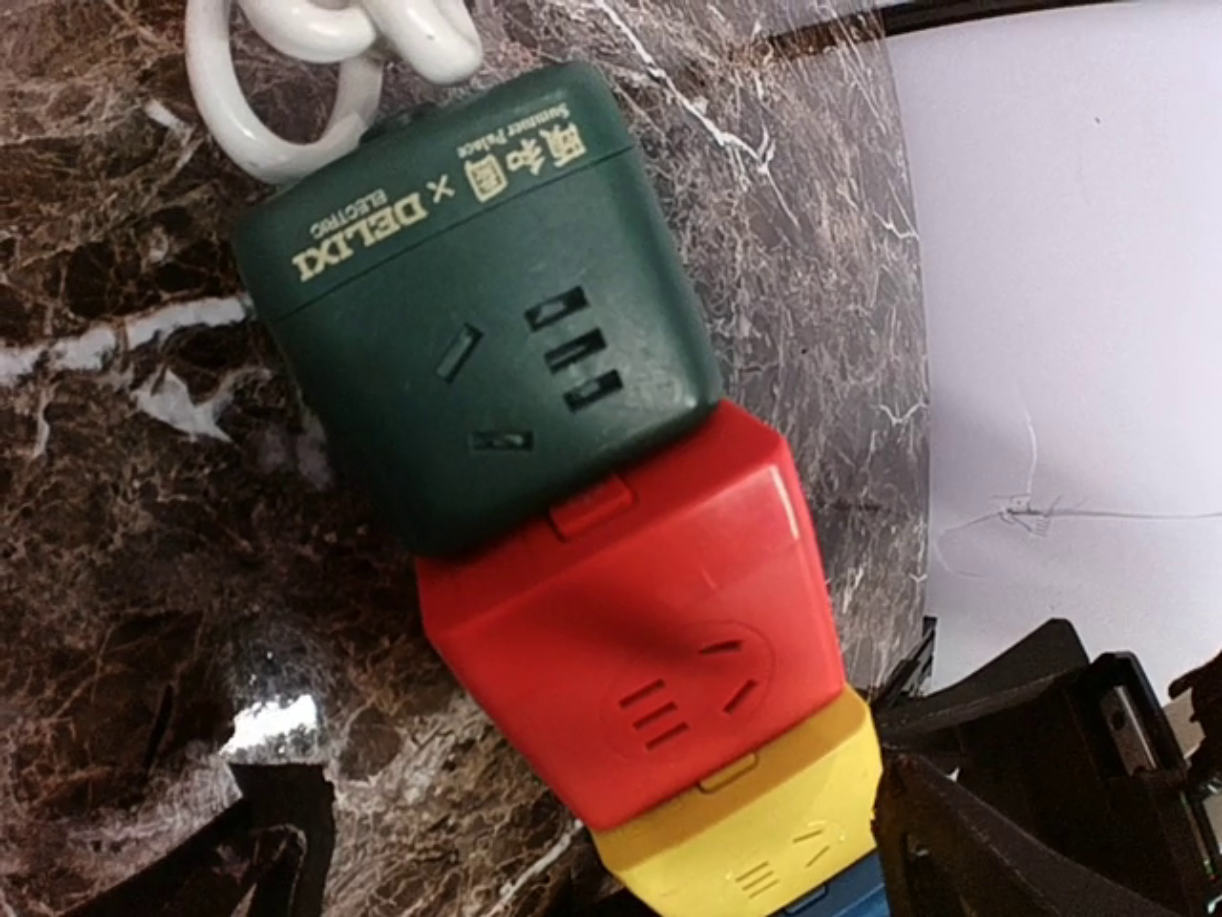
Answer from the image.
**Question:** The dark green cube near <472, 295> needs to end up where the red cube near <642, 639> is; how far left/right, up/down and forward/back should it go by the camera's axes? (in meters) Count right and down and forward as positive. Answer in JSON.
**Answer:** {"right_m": 0.022, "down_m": 0.047, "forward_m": 0.014}

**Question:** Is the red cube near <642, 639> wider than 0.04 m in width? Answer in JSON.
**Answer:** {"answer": true}

